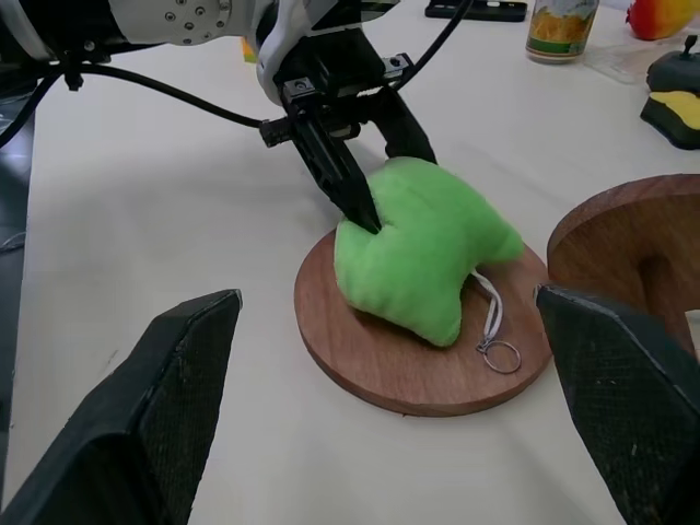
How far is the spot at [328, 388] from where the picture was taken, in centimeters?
Approximately 19.7 centimeters.
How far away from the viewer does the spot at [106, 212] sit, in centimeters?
Close to 31.1 centimeters.
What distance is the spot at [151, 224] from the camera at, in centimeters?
It's roughly 29.7 centimeters from the lens.
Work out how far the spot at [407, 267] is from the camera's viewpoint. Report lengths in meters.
It's 0.196 meters away.
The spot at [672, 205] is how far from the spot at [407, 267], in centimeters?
10.9 centimeters
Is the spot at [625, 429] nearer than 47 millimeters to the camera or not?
no
